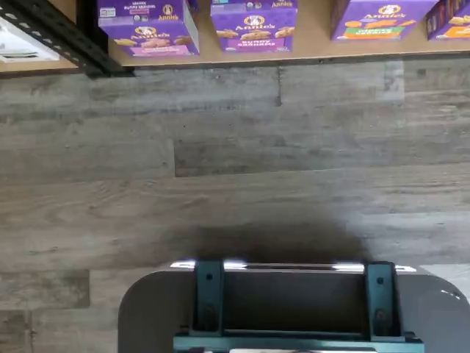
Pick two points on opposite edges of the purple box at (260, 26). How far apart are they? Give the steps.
Actual size: about 13.7 cm
Edge pixels: (214, 26), (294, 26)
Size in the image = 294 - 214 = 80 px
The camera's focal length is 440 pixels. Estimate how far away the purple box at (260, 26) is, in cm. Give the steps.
Depth = focal length * actual size / size in the image = 440 * 13.7 / 80 = 75.3 cm
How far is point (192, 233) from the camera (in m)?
0.97
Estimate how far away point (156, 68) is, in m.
0.98
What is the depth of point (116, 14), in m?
0.71
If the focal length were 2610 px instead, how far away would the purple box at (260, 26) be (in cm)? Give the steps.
Depth = focal length * actual size / size in the image = 2610 * 13.7 / 80 = 447.0 cm
